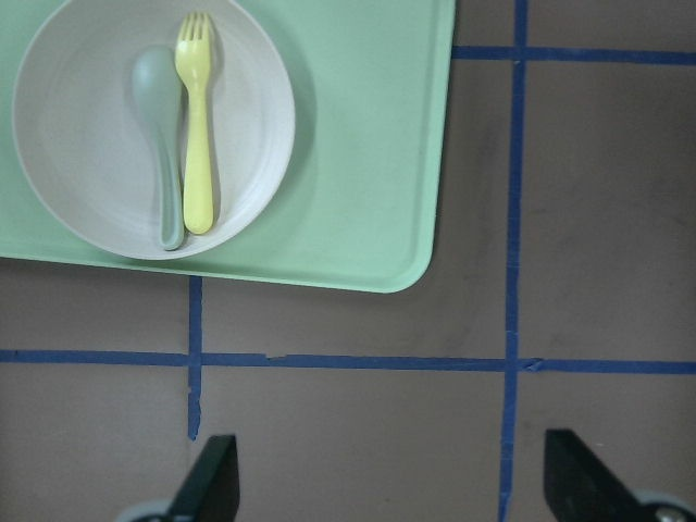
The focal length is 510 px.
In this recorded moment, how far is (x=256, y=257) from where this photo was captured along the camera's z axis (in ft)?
1.266

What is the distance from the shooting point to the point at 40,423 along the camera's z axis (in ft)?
1.286

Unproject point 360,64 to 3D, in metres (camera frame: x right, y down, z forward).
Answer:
(0.008, -0.149, 0.379)

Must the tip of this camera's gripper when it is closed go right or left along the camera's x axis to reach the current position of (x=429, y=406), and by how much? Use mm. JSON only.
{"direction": "right", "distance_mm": 50}

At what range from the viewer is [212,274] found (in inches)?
14.81

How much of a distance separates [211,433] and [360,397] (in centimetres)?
12.0

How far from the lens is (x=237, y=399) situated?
1.290 feet

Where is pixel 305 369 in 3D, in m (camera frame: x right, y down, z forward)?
(-0.034, 0.083, 0.393)

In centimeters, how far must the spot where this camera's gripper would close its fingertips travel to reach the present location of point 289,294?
23.9

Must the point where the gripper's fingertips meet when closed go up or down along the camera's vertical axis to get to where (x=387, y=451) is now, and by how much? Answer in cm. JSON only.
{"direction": "down", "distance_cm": 9.1}

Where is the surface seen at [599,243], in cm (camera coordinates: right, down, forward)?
(19.4, -1.5, 39.0)

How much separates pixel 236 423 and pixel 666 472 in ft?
1.128

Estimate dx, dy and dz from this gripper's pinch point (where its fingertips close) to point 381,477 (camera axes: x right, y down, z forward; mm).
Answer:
(13, 112, 238)

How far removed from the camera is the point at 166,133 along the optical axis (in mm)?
375

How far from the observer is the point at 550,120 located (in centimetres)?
38.5

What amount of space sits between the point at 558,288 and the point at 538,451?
13.0 centimetres

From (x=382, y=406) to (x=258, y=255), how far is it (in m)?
0.152

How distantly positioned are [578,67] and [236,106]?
0.260 metres

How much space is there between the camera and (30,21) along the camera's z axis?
0.374 metres

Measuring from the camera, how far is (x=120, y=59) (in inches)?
14.80

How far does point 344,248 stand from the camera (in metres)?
0.386
